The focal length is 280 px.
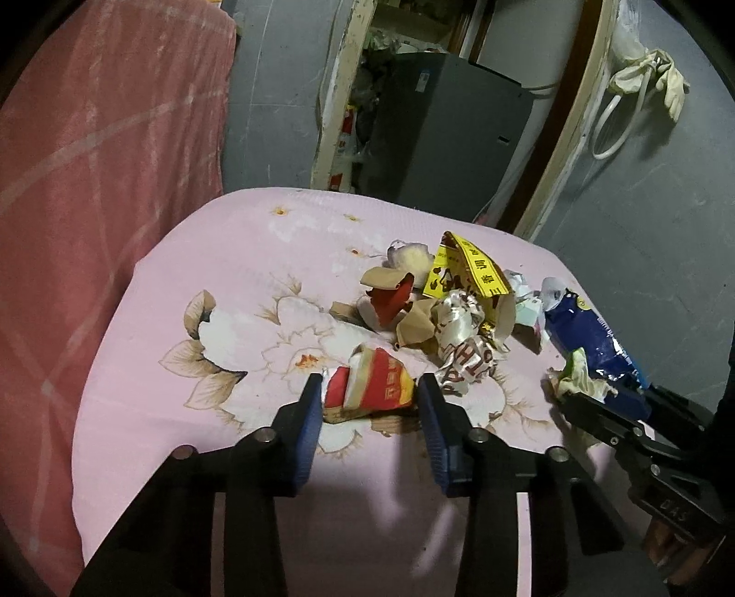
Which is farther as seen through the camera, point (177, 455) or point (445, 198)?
point (445, 198)

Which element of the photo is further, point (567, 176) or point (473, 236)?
point (567, 176)

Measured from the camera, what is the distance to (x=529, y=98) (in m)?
0.80

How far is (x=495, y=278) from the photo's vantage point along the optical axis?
154 mm

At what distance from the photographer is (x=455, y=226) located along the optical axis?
30.2cm

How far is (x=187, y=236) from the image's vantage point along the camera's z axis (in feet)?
0.61

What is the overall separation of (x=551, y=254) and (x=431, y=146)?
30.82 inches

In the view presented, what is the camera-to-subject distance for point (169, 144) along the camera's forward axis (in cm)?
20.3

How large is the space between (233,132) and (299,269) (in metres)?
0.49

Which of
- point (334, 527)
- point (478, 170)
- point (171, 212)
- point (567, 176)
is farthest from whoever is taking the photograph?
point (478, 170)

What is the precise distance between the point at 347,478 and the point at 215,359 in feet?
0.27

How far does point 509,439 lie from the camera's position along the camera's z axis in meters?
0.12

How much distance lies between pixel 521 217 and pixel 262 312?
0.98 m

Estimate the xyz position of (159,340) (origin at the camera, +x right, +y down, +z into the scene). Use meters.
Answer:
(-0.113, 0.016, 0.120)

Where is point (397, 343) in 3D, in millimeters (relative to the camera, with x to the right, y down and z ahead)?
(15, 19, 157)

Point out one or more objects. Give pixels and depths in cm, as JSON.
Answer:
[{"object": "pink flowered table", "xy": [220, 256], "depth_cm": 17.4}, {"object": "grey cabinet", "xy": [444, 137], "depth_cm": 89.1}, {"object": "yellow wrapper", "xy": [467, 271], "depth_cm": 16.4}, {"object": "silver printed wrapper", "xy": [459, 340], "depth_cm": 14.0}]

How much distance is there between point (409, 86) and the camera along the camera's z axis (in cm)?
86.6

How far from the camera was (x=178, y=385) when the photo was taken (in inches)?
4.22
